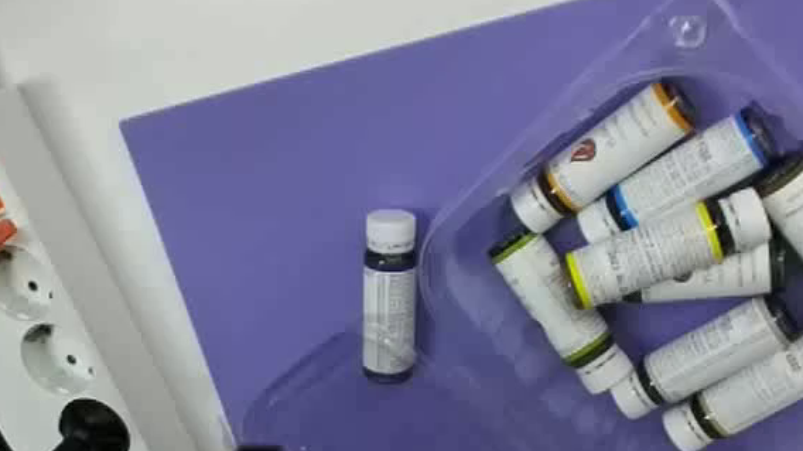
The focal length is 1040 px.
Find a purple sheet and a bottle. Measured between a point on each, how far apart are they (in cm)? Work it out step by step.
Purple sheet: pixel (351, 137), depth ≈ 45.9 cm
Bottle: pixel (389, 262), depth ≈ 45.8 cm
Gap across the image ≈ 5.8 cm
Depth gap = 45.9 − 45.8 = 0.1 cm
Distance = √(gap across the image² + depth gap²) = √(5.8² + 0.1²) = 5.8 cm
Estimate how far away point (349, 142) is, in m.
0.46
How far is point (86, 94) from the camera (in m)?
0.49
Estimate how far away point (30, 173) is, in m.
0.49
